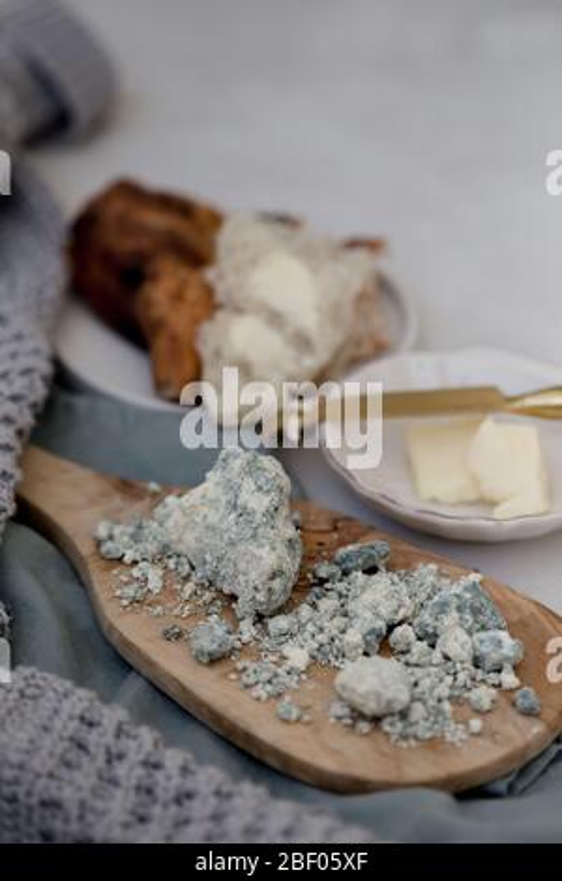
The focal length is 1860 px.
how long the crusty bread at (171,278) is, in centimeters? Answer: 16.1 centimetres
What's the span of the crumbled blue cheese at (326,619) along its longest direction, in centimeters? Answer: 17.5 centimetres
Roughly how long would you say the white plate at (133,362) is, in centimeters? Answer: 17.2 centimetres
Does the blue cheese chunk at (238,531) have a width larger than 3 centimetres? Answer: yes
Before I do anything, I need to know how wide the white butter block at (510,469) is. In centimeters, please. Answer: 2.9 centimetres
How long would a straight line from the crumbled blue cheese at (326,619) to the crusty bread at (171,278) be, in centimeters? Answer: 24.1 centimetres
